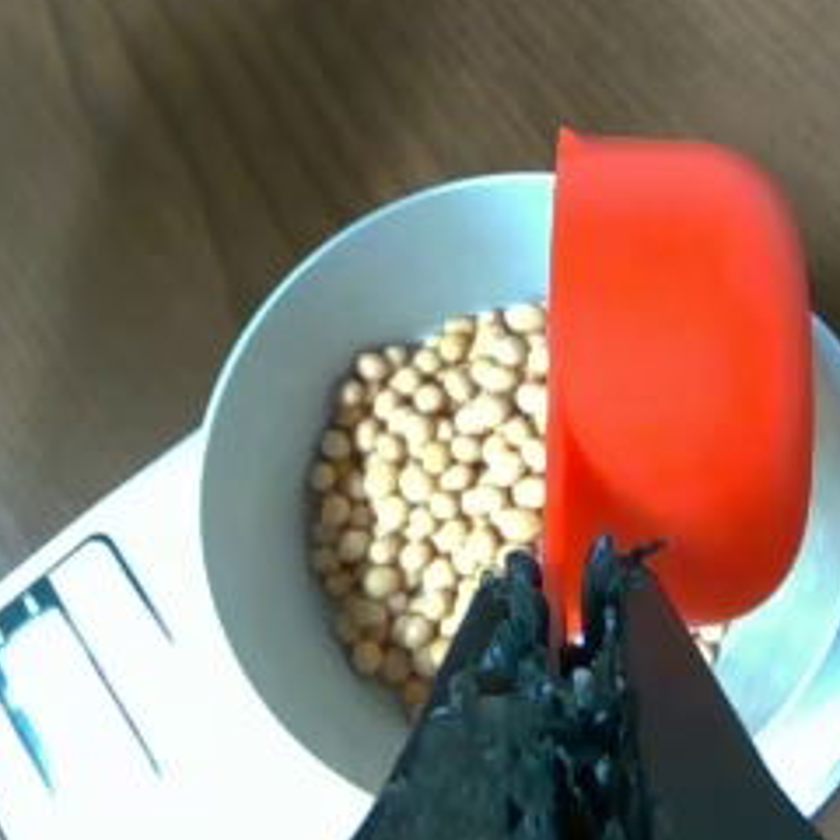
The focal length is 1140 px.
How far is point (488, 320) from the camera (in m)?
0.256
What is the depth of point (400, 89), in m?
0.335
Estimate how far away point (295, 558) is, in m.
0.233
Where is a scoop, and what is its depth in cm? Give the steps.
Location: (680, 292)
Endpoints: (551, 379), (810, 385)
Apparent span = √((810 − 551)² + (385 − 379)²) = 259 px
True span ≈ 2.8 cm
Distance from the camera = focal length × true span ÷ apparent span = 1140 × 2.8 ÷ 259 = 12.3 cm
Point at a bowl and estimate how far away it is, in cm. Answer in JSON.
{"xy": [442, 253], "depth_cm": 24.0}
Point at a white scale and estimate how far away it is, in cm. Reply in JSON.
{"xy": [131, 778], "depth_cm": 25.0}
